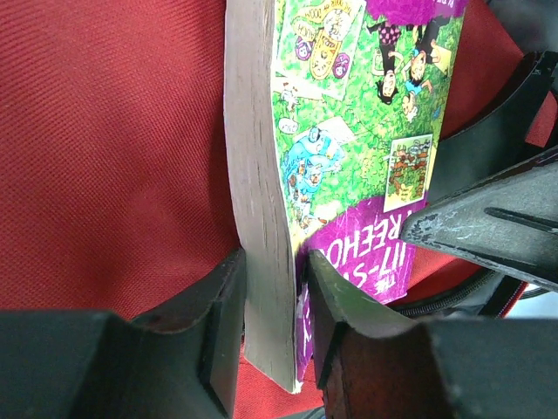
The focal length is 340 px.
Prompt: Camera-wise, the surface at x=232, y=219 or the surface at x=37, y=35, which is closer?
Response: Of the surface at x=232, y=219 and the surface at x=37, y=35, the camera is closer to the surface at x=37, y=35.

Prompt: Which is closest to the camera between the surface at x=356, y=21 and the surface at x=411, y=310?
Response: From the camera's viewpoint, the closer of the surface at x=356, y=21 and the surface at x=411, y=310 is the surface at x=356, y=21.

Prompt: I need to know if the surface at x=296, y=273 is closer than 10 inches to the camera. Write 1 for yes and 0 for no.
Response: 1

Prompt: Could you estimate how far the surface at x=163, y=277 is from the camera, in inches? A rough figure will do.
Response: The camera sees the surface at x=163, y=277 at a depth of 6 inches.

Prompt: Depth reading at the surface at x=157, y=79, in inches? A rough figure will do.
Response: From the viewpoint of this photo, the surface at x=157, y=79 is 5 inches away.

Prompt: Not the pixel distance, the real one: how far is the surface at x=356, y=21 from the surface at x=232, y=219, in inches? A rough figure will do.
Response: The distance of the surface at x=356, y=21 from the surface at x=232, y=219 is about 4 inches.

